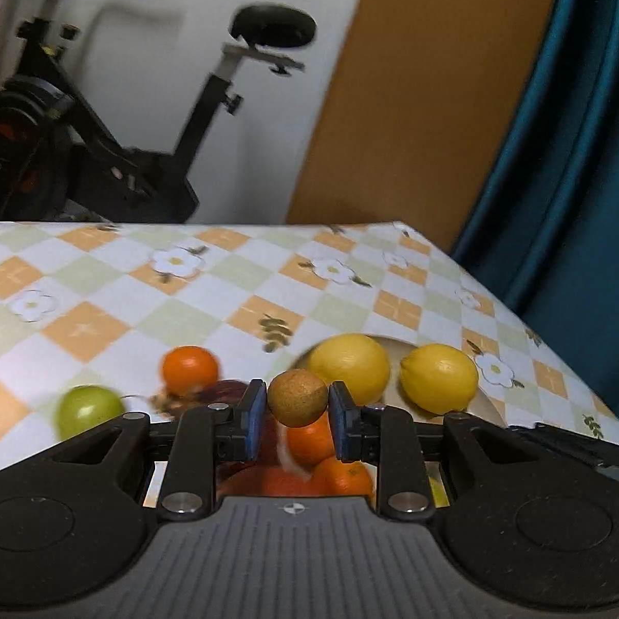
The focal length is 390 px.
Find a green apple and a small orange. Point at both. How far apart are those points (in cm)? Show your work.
Green apple: at (87, 406), depth ~ 17.7 cm
Small orange: at (189, 369), depth ~ 23.8 cm
Difference across the image ~ 4.4 cm
Depth difference = 23.8 - 17.7 = 6.1 cm
Distance = sqrt(difference across the image**2 + depth difference**2) = sqrt(4.4**2 + 6.1**2) = 7.5 cm
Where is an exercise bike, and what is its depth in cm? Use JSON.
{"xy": [52, 151], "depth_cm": 86.5}
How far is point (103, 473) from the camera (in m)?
0.06
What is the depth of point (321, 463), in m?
0.21
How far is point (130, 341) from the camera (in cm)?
27.8
